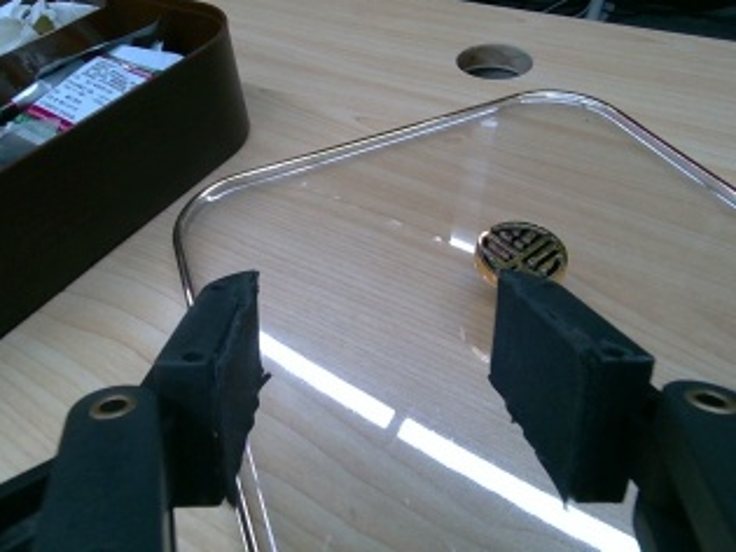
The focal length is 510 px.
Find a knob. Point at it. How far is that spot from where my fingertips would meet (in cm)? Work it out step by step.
Where the fingertips would meet: pixel (373, 300), depth: about 11.2 cm
Knob: pixel (522, 249), depth: about 19.0 cm
Forward = object depth - fingertip depth = 19.0 - 11.2 = 7.8 cm
Right of the fingertips: about 6.2 cm
Down from the fingertips: about -1.5 cm
Total distance = sqrt(forward^2 + right^2 + down^2) = sqrt(7.8^2 + 6.2^2 + (-1.5)^2) = 10.1 cm
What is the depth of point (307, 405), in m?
0.187
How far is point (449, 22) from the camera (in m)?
0.389
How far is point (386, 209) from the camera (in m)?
0.254
